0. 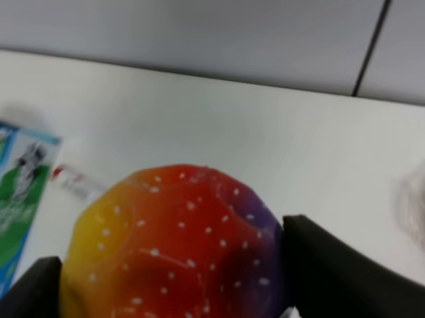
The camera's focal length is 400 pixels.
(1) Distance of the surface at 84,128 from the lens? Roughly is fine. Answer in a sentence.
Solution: The depth is 37 centimetres.
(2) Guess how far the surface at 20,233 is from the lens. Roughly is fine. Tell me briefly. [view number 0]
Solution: Close to 35 centimetres.
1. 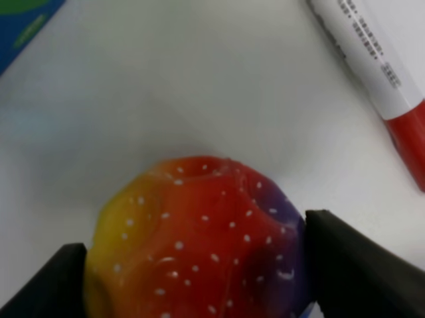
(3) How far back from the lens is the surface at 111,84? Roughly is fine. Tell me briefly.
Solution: Around 15 centimetres.
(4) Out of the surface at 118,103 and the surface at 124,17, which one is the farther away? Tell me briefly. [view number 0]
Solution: The surface at 118,103, by depth.
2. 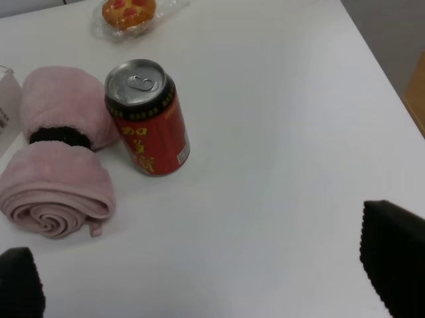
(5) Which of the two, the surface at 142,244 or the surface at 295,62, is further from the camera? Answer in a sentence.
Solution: The surface at 295,62 is the farther one.
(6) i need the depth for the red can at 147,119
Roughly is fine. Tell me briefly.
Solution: About 32 centimetres.
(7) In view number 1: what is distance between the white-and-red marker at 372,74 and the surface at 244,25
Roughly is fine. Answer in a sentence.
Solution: It's about 5 centimetres.
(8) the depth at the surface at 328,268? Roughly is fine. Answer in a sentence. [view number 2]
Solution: It's 33 centimetres away.
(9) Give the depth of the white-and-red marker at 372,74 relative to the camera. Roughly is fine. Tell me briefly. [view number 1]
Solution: 14 centimetres.
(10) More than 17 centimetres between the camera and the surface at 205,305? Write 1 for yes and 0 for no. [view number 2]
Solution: 1
